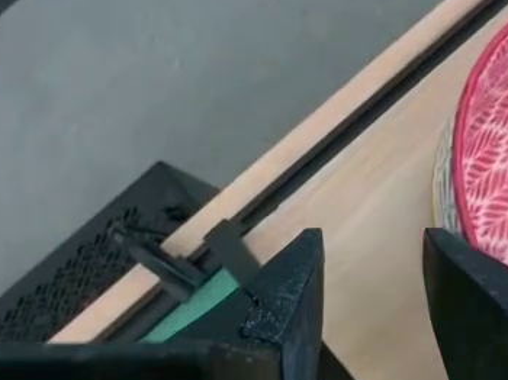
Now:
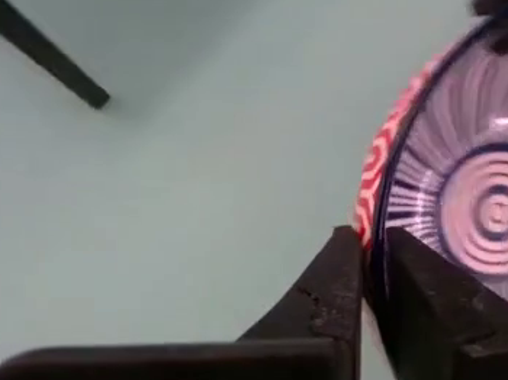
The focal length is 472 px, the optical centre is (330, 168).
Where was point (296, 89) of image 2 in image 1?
out of view
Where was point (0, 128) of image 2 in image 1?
out of view
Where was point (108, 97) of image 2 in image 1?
out of view
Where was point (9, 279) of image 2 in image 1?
out of view
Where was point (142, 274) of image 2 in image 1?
out of view
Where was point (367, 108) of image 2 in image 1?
out of view
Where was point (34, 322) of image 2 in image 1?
out of view
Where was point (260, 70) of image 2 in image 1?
out of view
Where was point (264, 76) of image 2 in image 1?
out of view
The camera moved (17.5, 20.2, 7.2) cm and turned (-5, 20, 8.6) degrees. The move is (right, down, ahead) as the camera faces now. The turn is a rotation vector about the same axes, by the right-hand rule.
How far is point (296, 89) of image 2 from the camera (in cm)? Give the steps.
Same point in image 1: out of view, so can't triangulate
Depth: about 30.6 cm
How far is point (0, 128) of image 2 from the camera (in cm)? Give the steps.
Same point in image 1: out of view, so can't triangulate
Depth: about 26.9 cm
